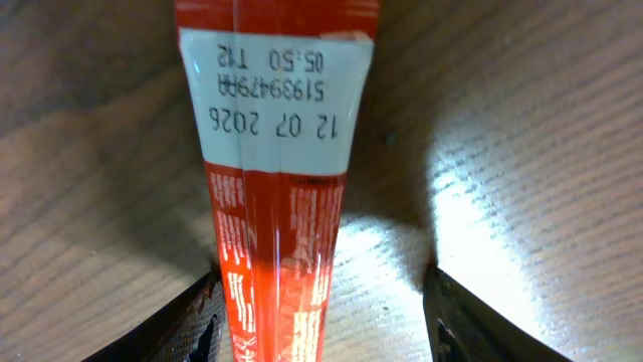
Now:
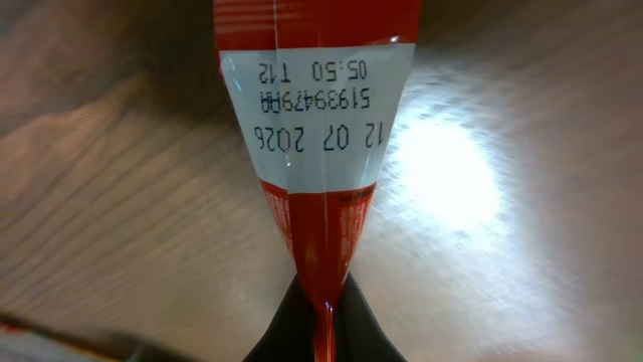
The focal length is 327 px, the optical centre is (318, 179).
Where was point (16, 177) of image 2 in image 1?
[1, 194]
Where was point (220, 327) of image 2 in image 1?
out of view
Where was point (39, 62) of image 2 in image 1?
[66, 44]
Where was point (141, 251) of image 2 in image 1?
[150, 287]
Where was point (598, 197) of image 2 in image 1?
out of view
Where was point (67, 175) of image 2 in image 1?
[73, 190]
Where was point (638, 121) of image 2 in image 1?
out of view
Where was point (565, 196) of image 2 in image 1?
out of view
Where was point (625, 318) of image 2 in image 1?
out of view
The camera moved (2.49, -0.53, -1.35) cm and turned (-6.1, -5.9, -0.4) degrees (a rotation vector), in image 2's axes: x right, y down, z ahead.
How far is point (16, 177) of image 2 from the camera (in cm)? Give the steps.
Same point in image 1: (1, 194)
Lens distortion: small
Without the rotation = (1, 194) rotated by (6.1, 5.9, 0.4) degrees = (60, 157)
Disparity in x = 60 - 16 = 44 px
Pixels from centre = 60 - 318 = -258 px
Depth = (focal length * move right - pixels from centre * move ahead) / disparity = (327 * 2.49 - (-258) * (-1.35)) / 44 = (814.23 - 348.3) / 44 = 465.93 / 44 = 10.6 cm
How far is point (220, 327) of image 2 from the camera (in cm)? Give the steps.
Same point in image 1: out of view, so can't triangulate
Depth by eye: about 15.1 cm
